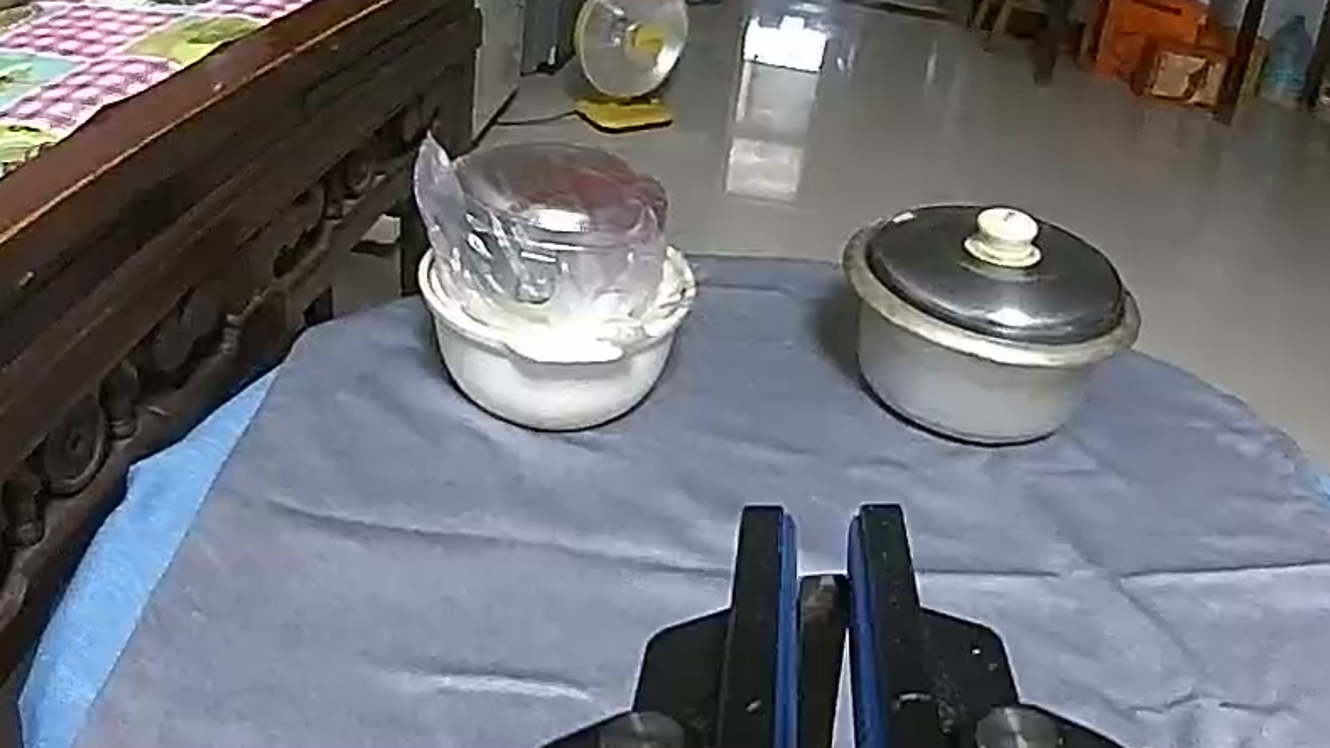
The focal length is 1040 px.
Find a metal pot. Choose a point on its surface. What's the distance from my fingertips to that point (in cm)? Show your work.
Where the fingertips would meet: at (801, 539), depth ≈ 13.1 cm
Metal pot: at (988, 309), depth ≈ 68.2 cm
Ahead = object depth − fingertip depth = 68.2 − 13.1 = 55.1 cm
Right of the fingertips ≈ 12.3 cm
Down from the fingertips ≈ -0.8 cm
Distance = √(ahead² + right² + down²) = √(55.1² + 12.3² + (-0.8)²) = 56.5 cm
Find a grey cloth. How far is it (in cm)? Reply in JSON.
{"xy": [405, 591], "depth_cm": 50.5}
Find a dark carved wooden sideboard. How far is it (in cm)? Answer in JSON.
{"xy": [12, 379], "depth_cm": 39.0}
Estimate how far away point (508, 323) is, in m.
0.602
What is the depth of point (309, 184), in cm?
73.0
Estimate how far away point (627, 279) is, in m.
0.620
